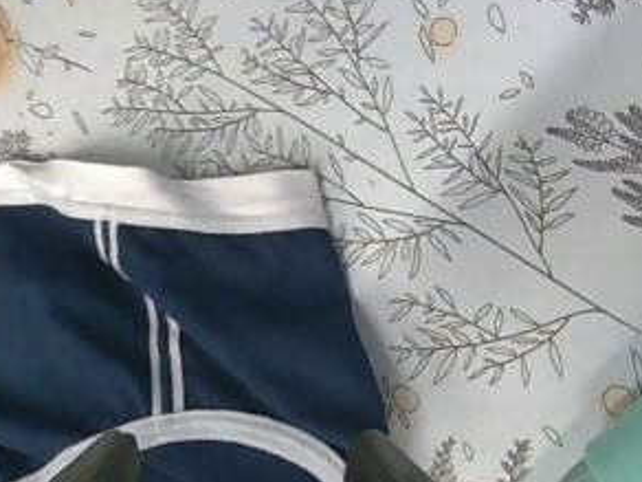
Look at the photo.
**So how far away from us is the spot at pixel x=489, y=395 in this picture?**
It's about 258 millimeters away.

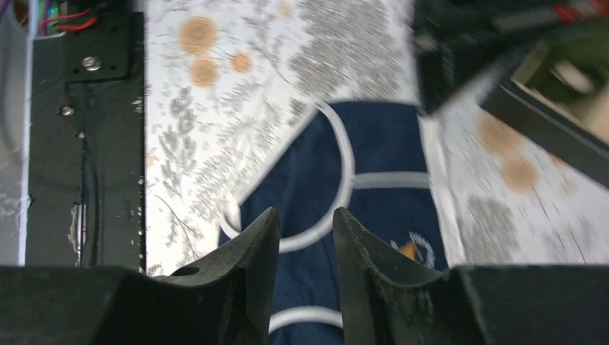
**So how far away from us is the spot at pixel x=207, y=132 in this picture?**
It's about 302 millimeters away.

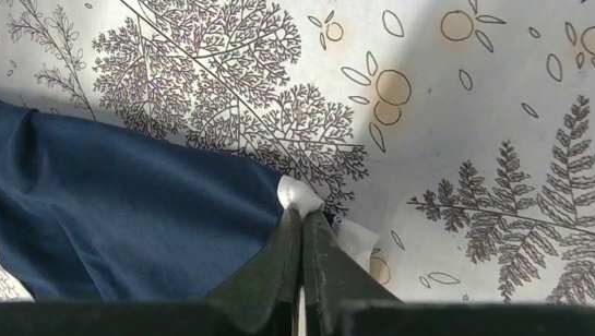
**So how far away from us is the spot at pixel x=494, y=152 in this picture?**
It's about 129 millimeters away.

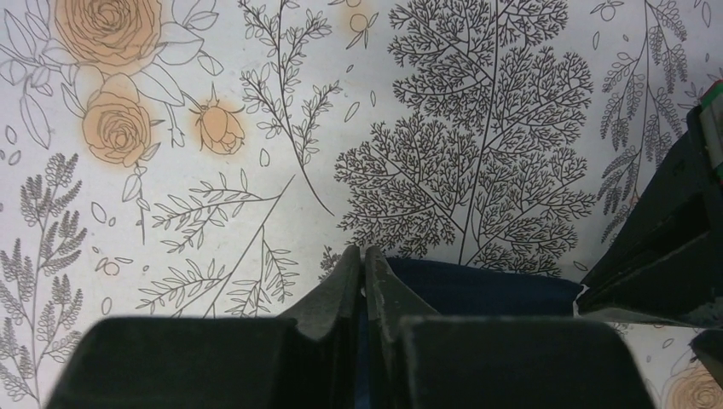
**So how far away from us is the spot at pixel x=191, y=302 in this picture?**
It's about 154 millimeters away.

